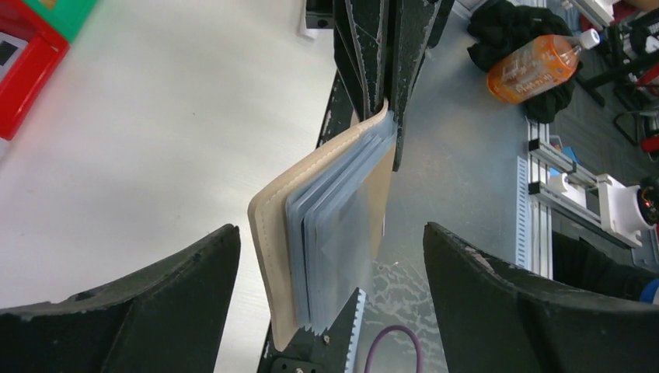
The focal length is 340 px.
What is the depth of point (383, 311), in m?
0.49
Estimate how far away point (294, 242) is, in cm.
11.2
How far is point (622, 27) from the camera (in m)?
3.52
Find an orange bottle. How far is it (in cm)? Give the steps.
Pixel: (538, 66)
Endpoints: (533, 41), (555, 85)
Size in pixels = √((555 - 533)² + (85 - 41)²) = 49 px
Real size ≈ 10.1 cm
Depth = focal length × real size / size in pixels = 340 × 10.1 / 49 = 70.1 cm
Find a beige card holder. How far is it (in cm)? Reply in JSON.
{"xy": [266, 211], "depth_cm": 10.2}
